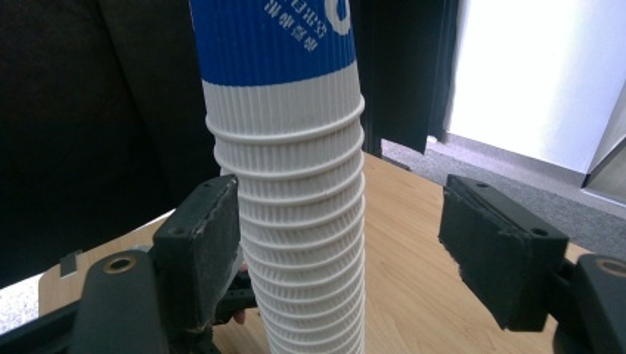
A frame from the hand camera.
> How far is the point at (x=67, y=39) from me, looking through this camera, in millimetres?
928 mm
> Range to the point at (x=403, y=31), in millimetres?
1390 mm
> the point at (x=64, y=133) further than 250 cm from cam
No
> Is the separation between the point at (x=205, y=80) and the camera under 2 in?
No
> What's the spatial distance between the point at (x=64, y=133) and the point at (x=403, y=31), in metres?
1.338 m
